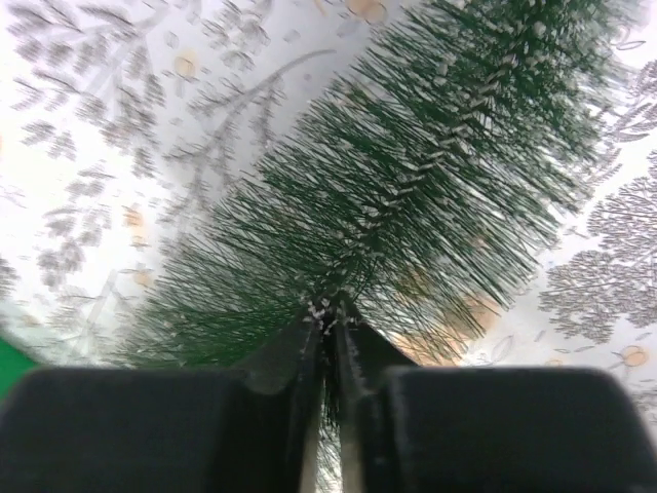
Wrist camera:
The nearer to the camera, of point (204, 129) and point (430, 39), is point (430, 39).
Taking depth into account, point (473, 361) and point (190, 250) are one hundred eighty-eight millimetres apart.
The depth of point (161, 241) is two hundred forty-eight millimetres.
From where the picture was taken, point (549, 275) is about two hundred nineteen millimetres away.
